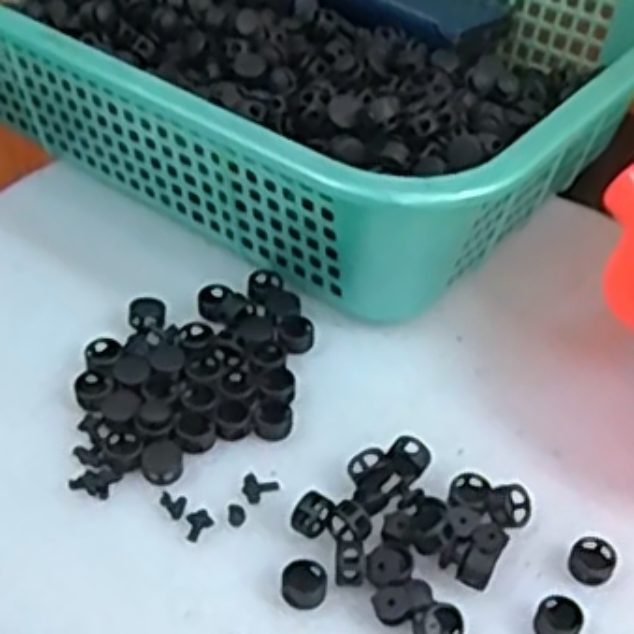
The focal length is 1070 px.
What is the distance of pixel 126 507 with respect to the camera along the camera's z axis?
43.0cm

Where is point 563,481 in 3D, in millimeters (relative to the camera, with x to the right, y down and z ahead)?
(105, 70, 452)

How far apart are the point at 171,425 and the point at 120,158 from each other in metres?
0.162

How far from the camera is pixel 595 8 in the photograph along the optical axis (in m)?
0.633

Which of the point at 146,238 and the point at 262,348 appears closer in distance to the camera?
the point at 262,348

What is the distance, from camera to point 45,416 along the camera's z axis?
18.09 inches

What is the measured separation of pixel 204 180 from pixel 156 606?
208 mm

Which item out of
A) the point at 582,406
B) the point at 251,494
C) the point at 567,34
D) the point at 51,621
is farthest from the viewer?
the point at 567,34

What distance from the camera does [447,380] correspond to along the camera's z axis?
0.490 m

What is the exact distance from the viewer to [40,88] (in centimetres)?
55.7

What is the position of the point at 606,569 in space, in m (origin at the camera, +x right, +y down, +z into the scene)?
(0.112, 0.098, 0.411)

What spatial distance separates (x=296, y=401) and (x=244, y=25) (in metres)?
0.231

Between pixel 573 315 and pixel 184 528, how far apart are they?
0.227 metres

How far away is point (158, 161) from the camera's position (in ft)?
1.729

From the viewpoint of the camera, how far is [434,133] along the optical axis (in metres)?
0.496

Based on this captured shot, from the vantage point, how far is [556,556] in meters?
0.422

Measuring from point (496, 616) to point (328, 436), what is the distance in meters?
0.106

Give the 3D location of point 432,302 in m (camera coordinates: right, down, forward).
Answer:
(0.056, -0.007, 0.515)

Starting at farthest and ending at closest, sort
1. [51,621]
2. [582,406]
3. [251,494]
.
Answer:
[582,406], [251,494], [51,621]

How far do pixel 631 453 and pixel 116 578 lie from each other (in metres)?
0.225

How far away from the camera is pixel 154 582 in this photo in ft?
1.333

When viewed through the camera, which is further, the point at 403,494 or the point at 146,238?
the point at 146,238

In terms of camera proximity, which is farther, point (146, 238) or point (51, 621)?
point (146, 238)
